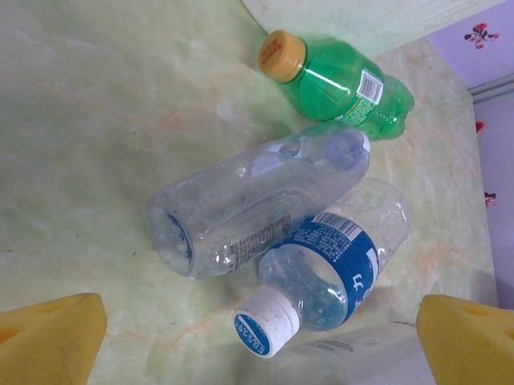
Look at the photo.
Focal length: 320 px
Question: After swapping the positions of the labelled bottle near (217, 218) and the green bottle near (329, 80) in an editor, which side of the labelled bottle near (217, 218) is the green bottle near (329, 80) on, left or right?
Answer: left

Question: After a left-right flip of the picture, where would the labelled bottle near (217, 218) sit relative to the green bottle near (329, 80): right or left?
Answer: right

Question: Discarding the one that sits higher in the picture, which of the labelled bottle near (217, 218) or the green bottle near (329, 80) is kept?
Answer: the labelled bottle

